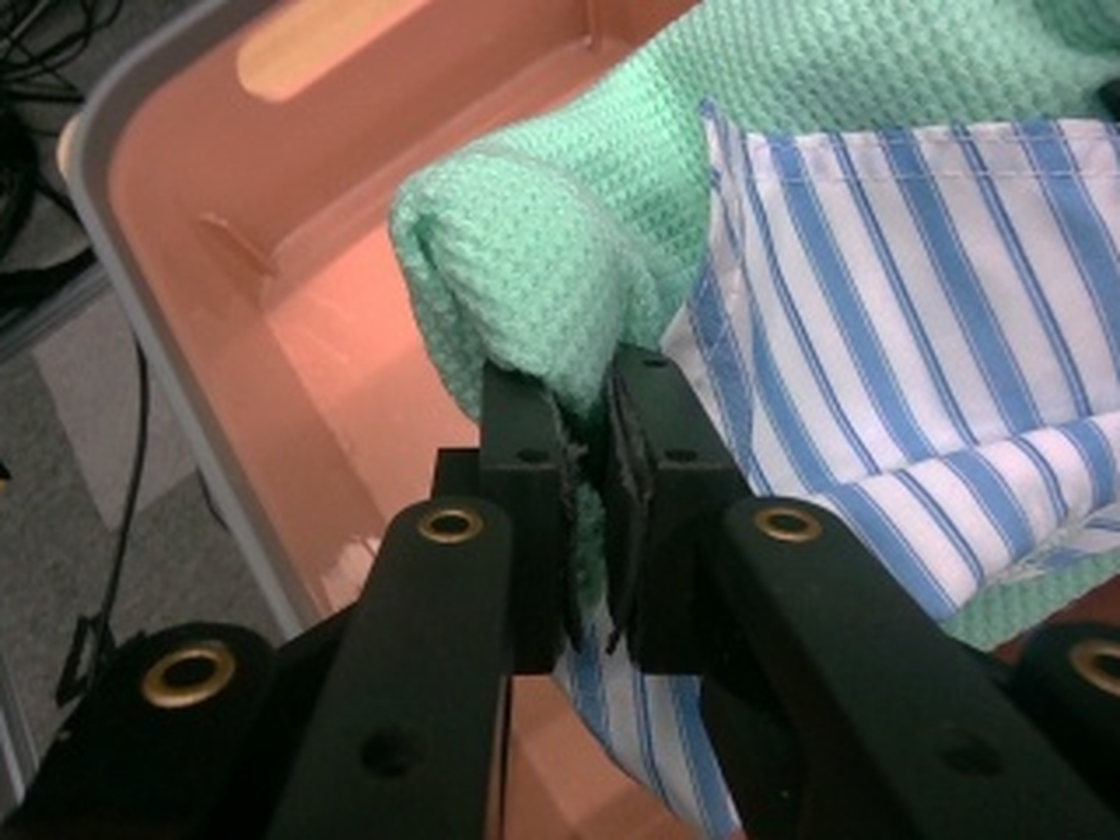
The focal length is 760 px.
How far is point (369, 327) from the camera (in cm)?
27.2
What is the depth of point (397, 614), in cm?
6.3
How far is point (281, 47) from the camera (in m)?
0.24
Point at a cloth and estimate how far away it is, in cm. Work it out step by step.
Location: (960, 341)
Edges: (958, 607), (967, 128)
Span in the image = √((967 - 958)² + (607 - 128)²) = 479 px
Real span ≈ 6.5 cm
Depth = focal length · real span / span in the image = 760 · 6.5 / 479 = 10.3 cm
